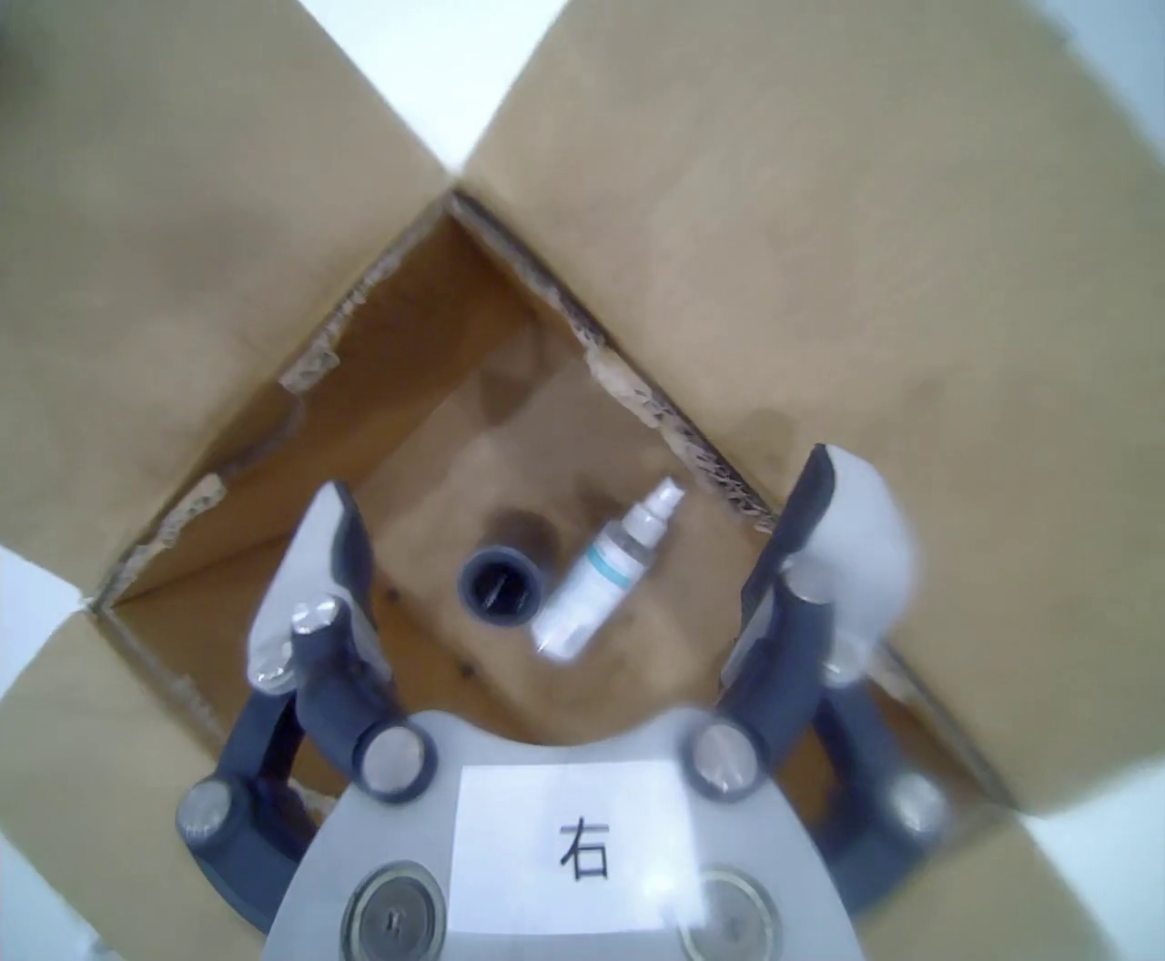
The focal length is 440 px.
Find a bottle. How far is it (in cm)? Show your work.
Position in the image: (621, 555)
Opposite edges: (541, 652), (677, 484)
Size in pixels = √((677 - 541)² + (652 - 484)²) = 216 px
Actual size ≈ 13.8 cm
Distance from the camera = focal length × actual size / size in pixels = 440 × 13.8 / 216 = 28.1 cm
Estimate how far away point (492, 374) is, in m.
0.30
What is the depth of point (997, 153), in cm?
8.6
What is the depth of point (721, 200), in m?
0.11
